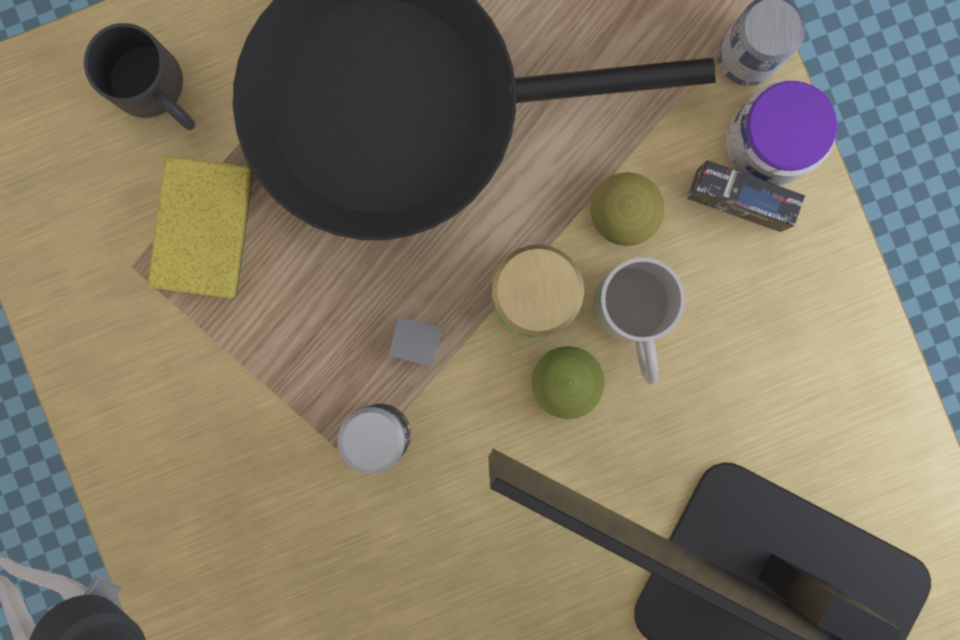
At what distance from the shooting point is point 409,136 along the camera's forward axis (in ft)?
5.003

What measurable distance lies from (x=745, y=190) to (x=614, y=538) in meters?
0.489

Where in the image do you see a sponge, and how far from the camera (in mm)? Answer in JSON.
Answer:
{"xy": [200, 227], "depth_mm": 1502}

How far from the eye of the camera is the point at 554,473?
1525 mm

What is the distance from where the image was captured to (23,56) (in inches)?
60.39

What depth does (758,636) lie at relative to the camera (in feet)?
4.958

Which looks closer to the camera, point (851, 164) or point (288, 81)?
point (288, 81)

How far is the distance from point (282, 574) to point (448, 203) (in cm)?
35.1

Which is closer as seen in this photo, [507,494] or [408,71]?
[507,494]

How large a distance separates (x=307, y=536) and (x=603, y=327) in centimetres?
31.3

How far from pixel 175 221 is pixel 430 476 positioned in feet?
1.015

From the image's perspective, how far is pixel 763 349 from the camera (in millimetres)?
1527

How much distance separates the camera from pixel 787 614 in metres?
1.218

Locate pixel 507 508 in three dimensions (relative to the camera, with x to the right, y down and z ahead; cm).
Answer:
(2.4, 16.3, 152.4)

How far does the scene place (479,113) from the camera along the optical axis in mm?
1525

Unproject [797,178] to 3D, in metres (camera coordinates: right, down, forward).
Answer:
(0.272, -0.121, 1.507)

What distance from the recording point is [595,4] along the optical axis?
1.531m

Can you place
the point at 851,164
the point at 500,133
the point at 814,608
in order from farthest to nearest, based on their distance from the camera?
the point at 851,164
the point at 500,133
the point at 814,608
